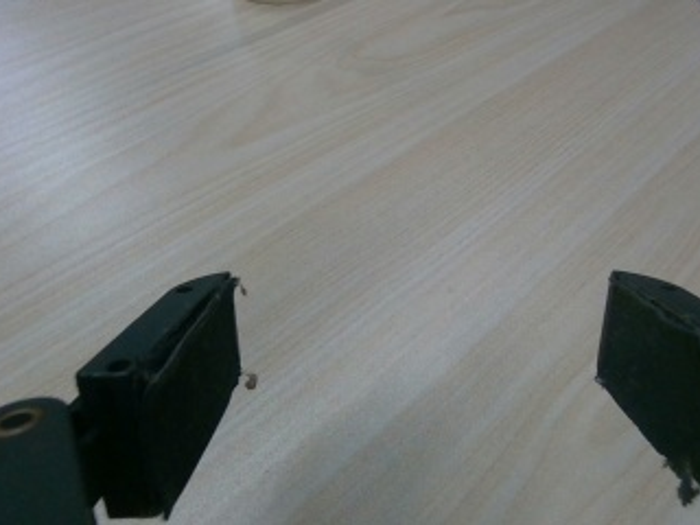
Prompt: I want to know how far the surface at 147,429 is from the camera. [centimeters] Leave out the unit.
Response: 6.5

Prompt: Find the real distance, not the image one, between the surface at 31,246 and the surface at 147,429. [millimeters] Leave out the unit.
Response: 142

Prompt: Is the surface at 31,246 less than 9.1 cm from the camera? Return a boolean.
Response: false

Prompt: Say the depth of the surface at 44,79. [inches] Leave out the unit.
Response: 9.4

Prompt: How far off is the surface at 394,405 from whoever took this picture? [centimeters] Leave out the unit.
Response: 13.7

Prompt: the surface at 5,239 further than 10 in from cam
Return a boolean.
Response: false

